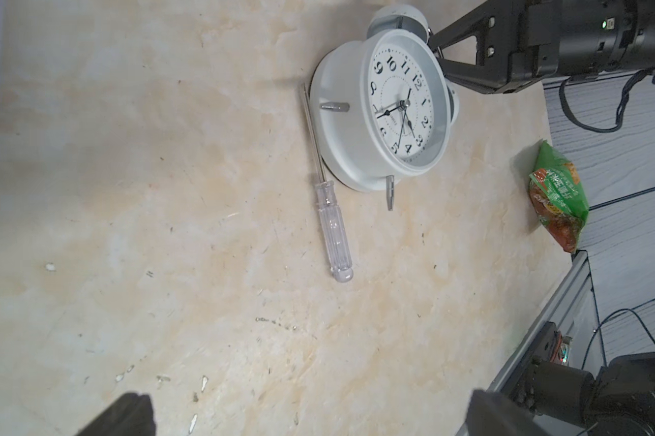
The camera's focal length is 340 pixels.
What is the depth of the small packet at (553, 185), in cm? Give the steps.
Actual size ≈ 13.9 cm
Opposite edges: (539, 147), (577, 247)
Apparent size = √((577 - 539)² + (247 - 147)²) = 107 px
Depth = focal length × actual size / apparent size = 340 × 13.9 / 107 = 44.2 cm
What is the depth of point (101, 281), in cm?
17.4
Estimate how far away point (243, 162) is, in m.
0.225
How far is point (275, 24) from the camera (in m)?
0.244
